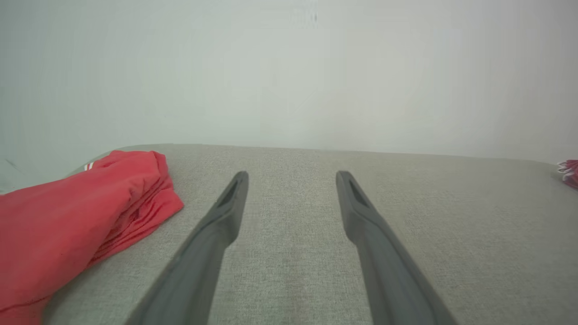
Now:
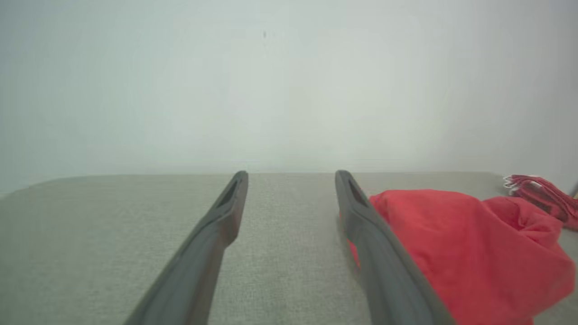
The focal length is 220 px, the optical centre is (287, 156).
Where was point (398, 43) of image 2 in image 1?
[446, 26]
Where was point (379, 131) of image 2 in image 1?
[423, 116]
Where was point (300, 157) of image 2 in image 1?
[341, 140]
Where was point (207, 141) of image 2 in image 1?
[258, 122]
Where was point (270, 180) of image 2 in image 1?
[319, 153]
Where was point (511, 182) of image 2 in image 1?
[565, 167]
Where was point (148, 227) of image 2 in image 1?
[222, 180]
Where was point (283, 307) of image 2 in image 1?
[341, 241]
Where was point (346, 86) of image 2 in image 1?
[390, 70]
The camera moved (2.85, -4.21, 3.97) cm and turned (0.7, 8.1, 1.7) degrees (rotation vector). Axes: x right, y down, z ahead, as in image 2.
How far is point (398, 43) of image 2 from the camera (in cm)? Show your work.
Match in image 1: (446, 26)
Lens distortion: too large to triangulate
Depth by eye ≈ 49.3 cm
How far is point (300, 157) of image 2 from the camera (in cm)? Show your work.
Match in image 1: (341, 140)
Lens distortion: small
With the camera's turn undone = (341, 140) rotated by (-0.7, -8.1, -1.7) degrees = (308, 142)
Disparity in y = 142 - 157 = -15 px
Pixels from centre = 142 - 156 = -14 px
Depth = (focal length * move down - pixels from centre * move ahead) / disparity = (220 * (-4.21) - (-14) * 3.97) / (-15) = (-926.2 - (-55.58)) / (-15) = -870.62 / (-15) = 58.0 cm
